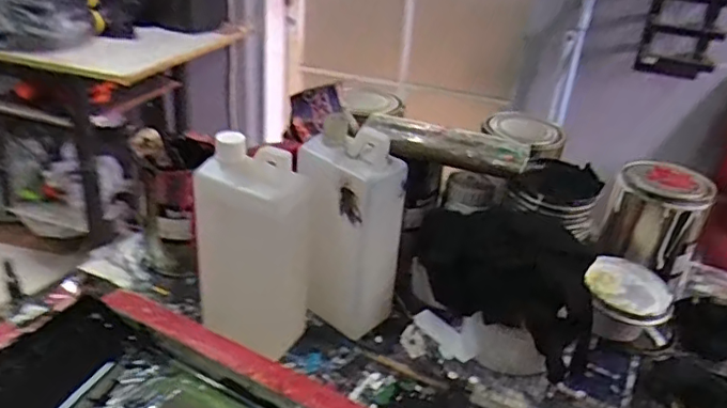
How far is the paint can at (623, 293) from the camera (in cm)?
68.9
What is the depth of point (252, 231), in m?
0.57
